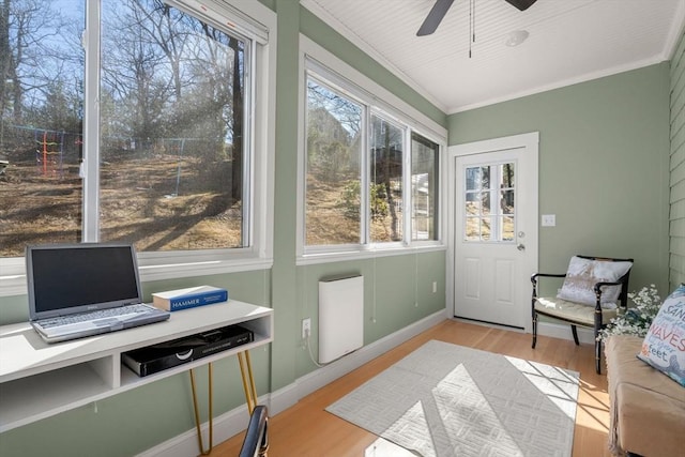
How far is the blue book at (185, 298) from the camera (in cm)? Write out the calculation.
Endpoints: (152, 304), (227, 292)
Physical size ≈ 31.0 cm
Size in the image = √((227 - 152)² + (304 - 292)²) = 76 px
Focal length ≈ 350 px
Depth = focal length × physical size / size in the image = 350 × 31.0 / 76 = 142.8 cm
